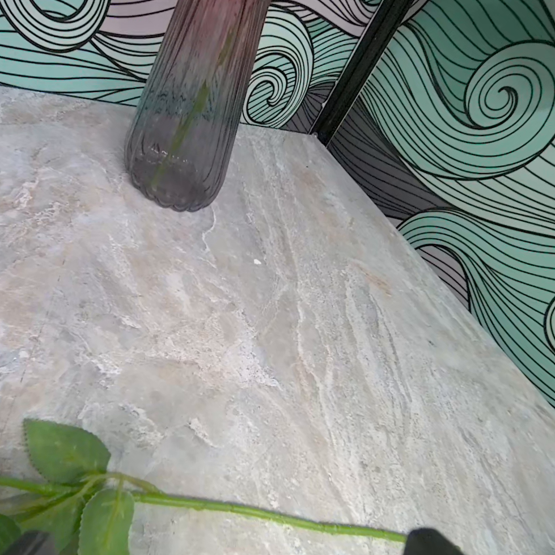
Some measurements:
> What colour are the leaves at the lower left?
Green.
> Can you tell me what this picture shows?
A ribbed, translucent vase with a stem inside stands on a marbled grey-beige surface in front of swirl-patterned panels, while a leafy green stem lies across the foreground near the dark tips of a gripper.
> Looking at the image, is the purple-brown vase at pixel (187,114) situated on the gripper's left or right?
left
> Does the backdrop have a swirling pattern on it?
Yes, it is covered in swirling, wave-like lines.
